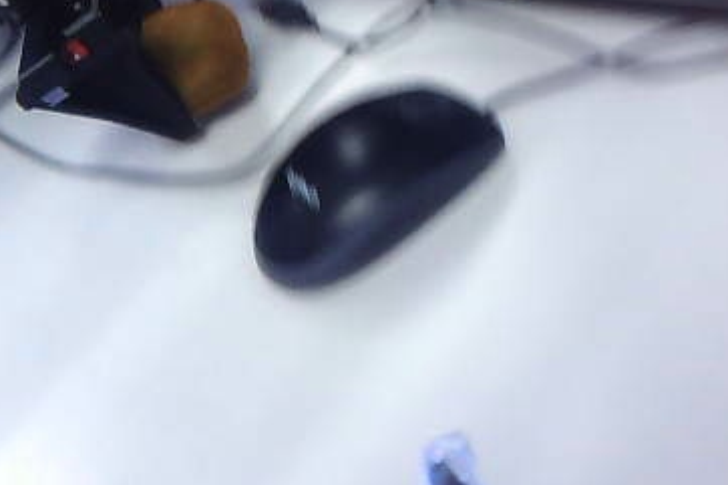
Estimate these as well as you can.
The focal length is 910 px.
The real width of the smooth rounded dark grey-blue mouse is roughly 5.6cm.
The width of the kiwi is 3.9cm.
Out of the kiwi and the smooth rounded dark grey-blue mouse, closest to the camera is the smooth rounded dark grey-blue mouse.
